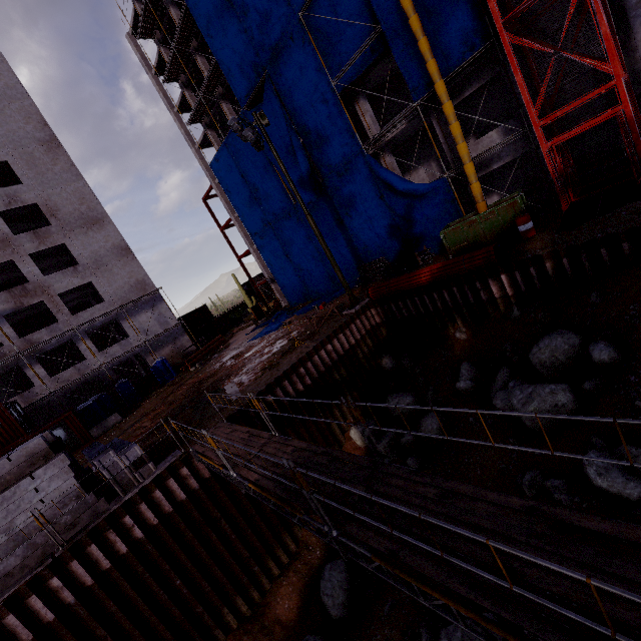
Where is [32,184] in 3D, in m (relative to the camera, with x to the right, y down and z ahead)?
(-25.97, -12.24, 28.91)

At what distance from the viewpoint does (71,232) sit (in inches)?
1184

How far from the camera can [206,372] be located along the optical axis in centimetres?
2484

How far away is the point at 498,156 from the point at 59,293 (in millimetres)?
35733

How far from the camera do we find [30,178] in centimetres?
2889

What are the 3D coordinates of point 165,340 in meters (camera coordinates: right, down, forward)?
(-16.13, 2.04, 33.41)

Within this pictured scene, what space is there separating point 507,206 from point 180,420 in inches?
716

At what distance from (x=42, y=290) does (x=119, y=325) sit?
24.9ft

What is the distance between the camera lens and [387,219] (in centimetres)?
2134

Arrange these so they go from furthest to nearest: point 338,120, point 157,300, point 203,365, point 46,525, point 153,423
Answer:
point 157,300
point 203,365
point 338,120
point 153,423
point 46,525

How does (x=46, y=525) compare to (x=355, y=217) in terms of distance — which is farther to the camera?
(x=355, y=217)

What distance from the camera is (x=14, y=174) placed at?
30969mm

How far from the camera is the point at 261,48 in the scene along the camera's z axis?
69.2 feet

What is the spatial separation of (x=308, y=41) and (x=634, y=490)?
24.3 meters

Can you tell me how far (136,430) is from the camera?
1886cm

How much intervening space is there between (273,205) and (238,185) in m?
4.65

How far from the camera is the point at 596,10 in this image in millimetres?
10836

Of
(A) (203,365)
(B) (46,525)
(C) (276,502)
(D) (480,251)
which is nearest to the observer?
(C) (276,502)

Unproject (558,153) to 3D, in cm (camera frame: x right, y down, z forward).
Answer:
(1077, -755, 1451)

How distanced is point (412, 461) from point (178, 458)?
8776mm

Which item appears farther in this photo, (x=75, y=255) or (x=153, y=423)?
(x=75, y=255)

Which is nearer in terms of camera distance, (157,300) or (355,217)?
(355,217)

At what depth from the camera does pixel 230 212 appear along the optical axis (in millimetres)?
35812
